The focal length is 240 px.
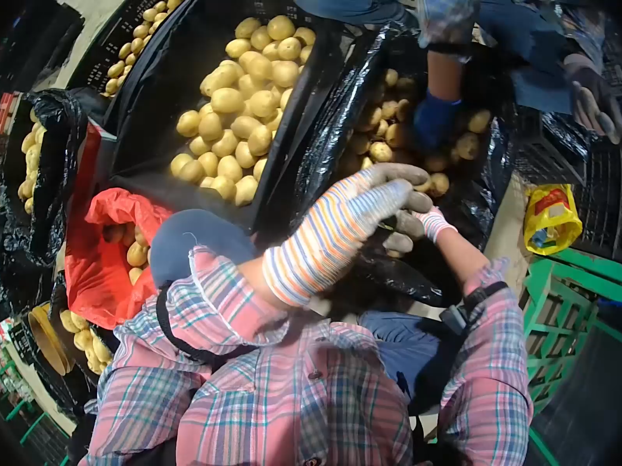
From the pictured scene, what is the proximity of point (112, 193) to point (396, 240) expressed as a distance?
0.47 meters

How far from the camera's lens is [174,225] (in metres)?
0.24

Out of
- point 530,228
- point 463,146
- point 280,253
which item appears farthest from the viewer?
point 530,228

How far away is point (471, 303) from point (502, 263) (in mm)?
81

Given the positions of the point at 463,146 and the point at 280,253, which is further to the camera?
the point at 463,146

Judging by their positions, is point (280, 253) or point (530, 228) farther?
point (530, 228)

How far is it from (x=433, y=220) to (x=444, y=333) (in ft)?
0.72

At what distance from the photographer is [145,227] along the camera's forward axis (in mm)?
319

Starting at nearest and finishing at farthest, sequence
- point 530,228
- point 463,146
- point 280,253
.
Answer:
point 280,253 < point 463,146 < point 530,228

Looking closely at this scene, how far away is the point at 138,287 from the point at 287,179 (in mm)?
329

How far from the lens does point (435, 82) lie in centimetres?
31.3

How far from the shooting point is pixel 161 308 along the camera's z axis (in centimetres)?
20.4

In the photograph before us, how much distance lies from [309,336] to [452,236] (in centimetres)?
29.7

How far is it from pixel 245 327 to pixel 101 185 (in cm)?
61.8

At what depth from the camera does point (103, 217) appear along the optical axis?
361 mm

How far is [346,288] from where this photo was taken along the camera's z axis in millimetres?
665

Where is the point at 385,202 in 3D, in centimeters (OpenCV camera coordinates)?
(5.2, -2.1, 16.1)

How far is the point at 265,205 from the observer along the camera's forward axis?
422mm

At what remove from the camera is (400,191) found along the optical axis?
16.3cm

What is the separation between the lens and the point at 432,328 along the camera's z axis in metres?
0.39

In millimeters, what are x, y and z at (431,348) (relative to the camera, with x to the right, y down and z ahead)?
(208, 202, 343)

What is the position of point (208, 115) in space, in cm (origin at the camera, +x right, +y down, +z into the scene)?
(-26.4, -30.1, 51.8)

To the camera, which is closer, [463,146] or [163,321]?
[163,321]
